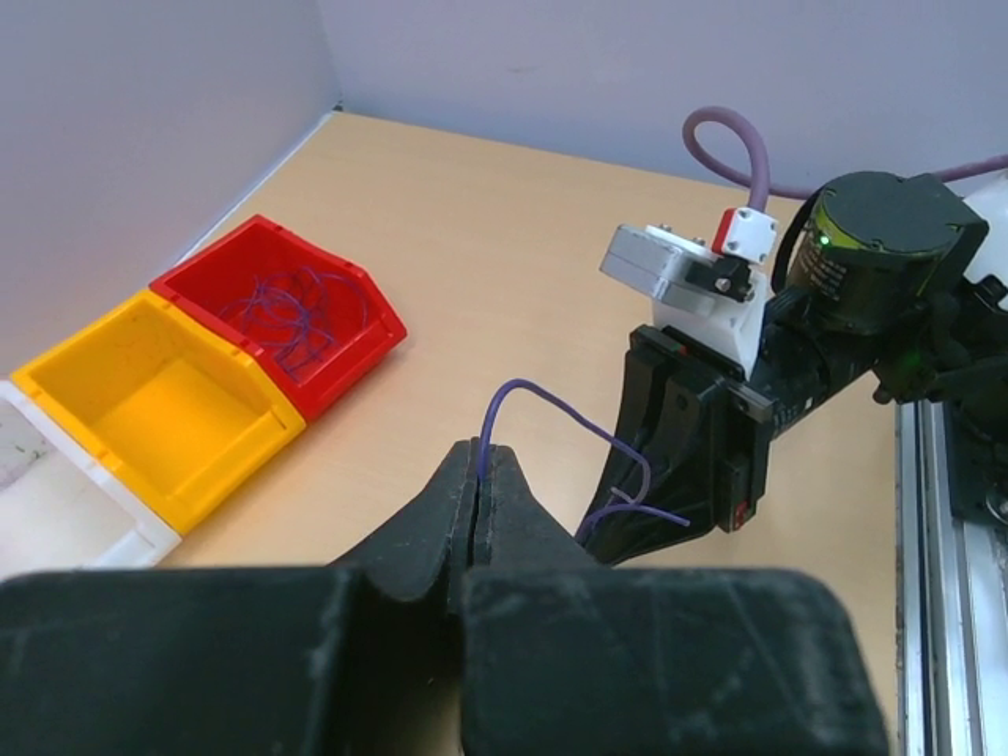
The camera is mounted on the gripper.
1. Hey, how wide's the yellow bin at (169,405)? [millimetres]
120 millimetres
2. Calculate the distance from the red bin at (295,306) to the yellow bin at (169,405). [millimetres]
141 millimetres
